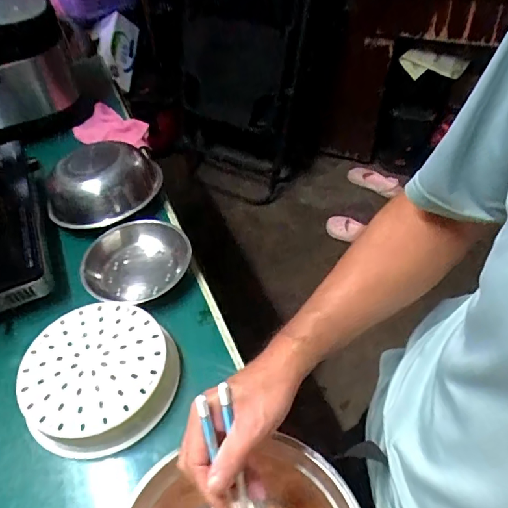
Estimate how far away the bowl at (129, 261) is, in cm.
73.4
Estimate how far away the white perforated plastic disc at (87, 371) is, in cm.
60.5
